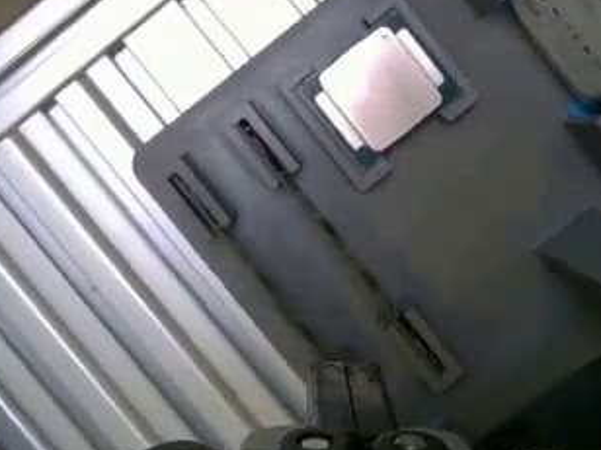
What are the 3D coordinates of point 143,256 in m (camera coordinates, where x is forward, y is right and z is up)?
(0.351, -0.072, -0.014)

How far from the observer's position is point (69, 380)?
358 millimetres

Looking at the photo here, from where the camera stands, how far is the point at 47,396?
35.8 centimetres

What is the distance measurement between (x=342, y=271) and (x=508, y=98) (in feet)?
0.345

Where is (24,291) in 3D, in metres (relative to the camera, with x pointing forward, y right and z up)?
(0.353, -0.127, -0.030)

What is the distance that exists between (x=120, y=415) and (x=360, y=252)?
134 millimetres

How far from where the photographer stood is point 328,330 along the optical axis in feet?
1.131

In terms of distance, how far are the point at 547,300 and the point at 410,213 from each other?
0.236 feet

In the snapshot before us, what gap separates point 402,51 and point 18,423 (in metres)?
0.242

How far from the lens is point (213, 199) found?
12.55 inches

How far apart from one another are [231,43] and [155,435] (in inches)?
7.19

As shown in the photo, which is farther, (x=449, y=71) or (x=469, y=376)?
(x=469, y=376)

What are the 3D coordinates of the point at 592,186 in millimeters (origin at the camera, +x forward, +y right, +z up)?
(339, 128, 17)

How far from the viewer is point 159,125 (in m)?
0.343

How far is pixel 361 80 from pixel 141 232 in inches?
4.77

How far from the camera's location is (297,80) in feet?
1.051

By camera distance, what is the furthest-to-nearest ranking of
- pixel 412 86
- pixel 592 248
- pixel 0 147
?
pixel 0 147, pixel 412 86, pixel 592 248

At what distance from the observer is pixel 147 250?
0.351m

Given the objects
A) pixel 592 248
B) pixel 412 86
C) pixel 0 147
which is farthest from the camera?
pixel 0 147

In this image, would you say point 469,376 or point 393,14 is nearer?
point 393,14

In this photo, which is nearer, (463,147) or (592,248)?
(592,248)

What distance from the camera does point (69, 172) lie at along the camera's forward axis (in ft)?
1.139

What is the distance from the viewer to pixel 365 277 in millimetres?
341
